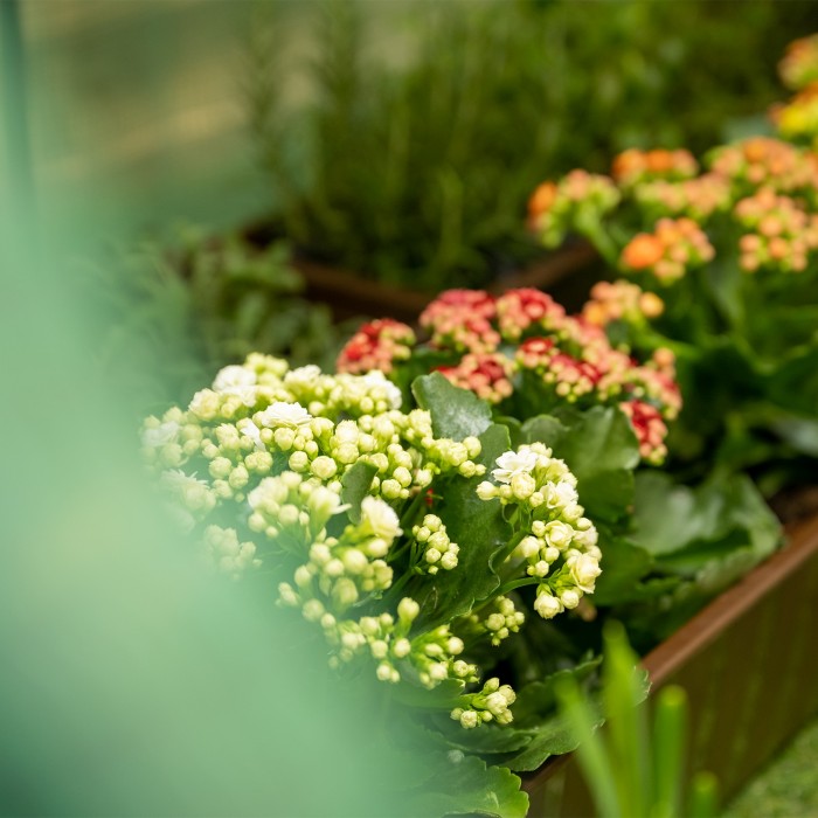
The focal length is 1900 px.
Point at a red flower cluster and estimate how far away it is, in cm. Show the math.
Location: (526, 353)
Edge pixels: (362, 327), (673, 381)
Span in the image = sqrt((673 - 362)^2 + (381 - 327)^2) = 316 px
Actual span ≈ 11.0 cm
Distance from the camera = focal length * actual span / span in the image = 1900 * 11.0 / 316 = 66.1 cm
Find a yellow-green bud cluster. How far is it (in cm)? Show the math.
Location: (547, 525)
Edge pixels: (519, 448), (575, 607)
Span in the image = sqrt((575 - 519)^2 + (607 - 448)^2) = 169 px
Actual span ≈ 4.9 cm
Distance from the camera = focal length * actual span / span in the image = 1900 * 4.9 / 169 = 55.1 cm
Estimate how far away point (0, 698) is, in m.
0.512
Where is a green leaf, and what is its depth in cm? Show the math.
Location: (472, 542)
Edge pixels: (446, 622), (500, 425)
Span in the image = sqrt((500 - 446)^2 + (622 - 425)^2) = 204 px
Actual span ≈ 6.1 cm
Distance from the camera = focal length * actual span / span in the image = 1900 * 6.1 / 204 = 56.8 cm
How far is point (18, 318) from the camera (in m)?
0.509
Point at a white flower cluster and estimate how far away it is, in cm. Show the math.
Location: (353, 524)
Edge pixels: (150, 418), (553, 615)
Span in the image = sqrt((553 - 150)^2 + (615 - 418)^2) = 449 px
Actual span ≈ 13.0 cm
Distance from the camera = focal length * actual span / span in the image = 1900 * 13.0 / 449 = 55.0 cm
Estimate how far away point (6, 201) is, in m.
0.803
